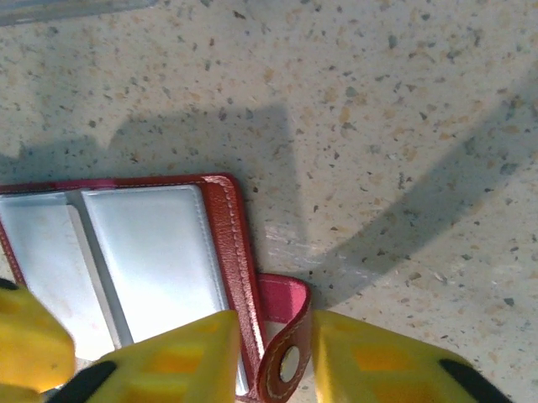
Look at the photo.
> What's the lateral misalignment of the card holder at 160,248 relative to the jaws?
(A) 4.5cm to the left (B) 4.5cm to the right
(A) 4.5cm to the left
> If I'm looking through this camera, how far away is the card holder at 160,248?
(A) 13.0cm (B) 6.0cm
(A) 13.0cm
